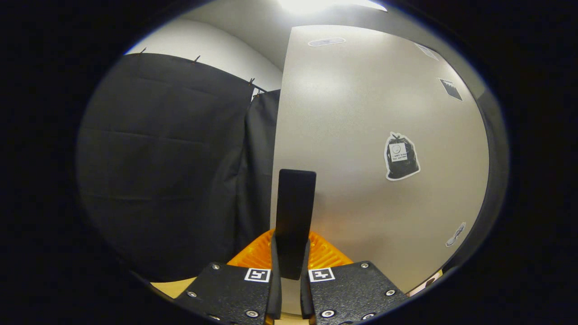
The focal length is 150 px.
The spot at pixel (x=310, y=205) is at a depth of 113 millimeters.
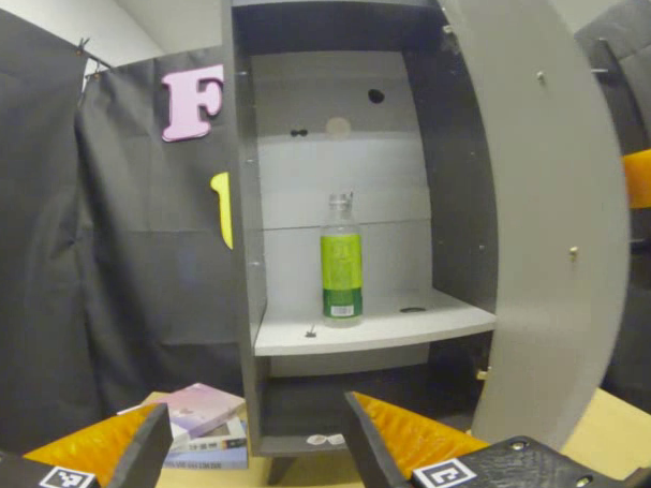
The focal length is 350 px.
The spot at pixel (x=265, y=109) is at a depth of 695 millimeters.
